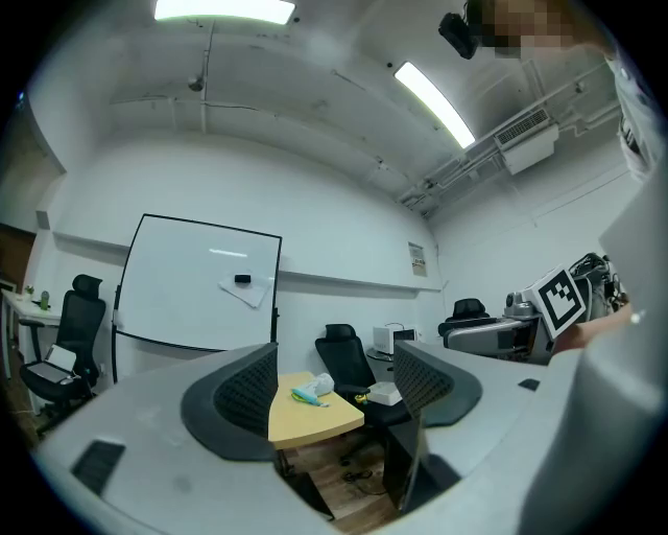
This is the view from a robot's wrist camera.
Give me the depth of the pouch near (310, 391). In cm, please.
Looks like 51.1 cm.
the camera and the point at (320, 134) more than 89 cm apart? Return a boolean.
True
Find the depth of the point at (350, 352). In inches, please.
53.7 in.
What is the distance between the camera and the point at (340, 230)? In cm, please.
Looks like 176.1 cm.
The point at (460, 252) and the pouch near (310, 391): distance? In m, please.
About 3.065 m apart.
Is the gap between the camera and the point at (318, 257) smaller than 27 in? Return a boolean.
False
